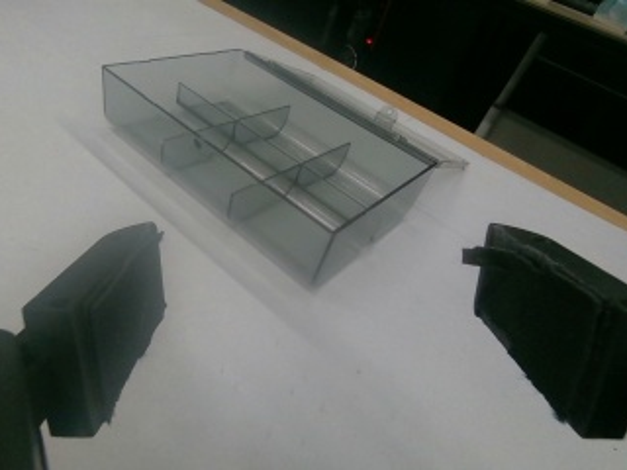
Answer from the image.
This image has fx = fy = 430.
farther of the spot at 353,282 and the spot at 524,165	the spot at 524,165
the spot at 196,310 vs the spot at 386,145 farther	the spot at 386,145
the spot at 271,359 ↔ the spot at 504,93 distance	1788 millimetres
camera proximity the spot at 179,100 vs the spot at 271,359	the spot at 271,359
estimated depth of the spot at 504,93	1693 millimetres
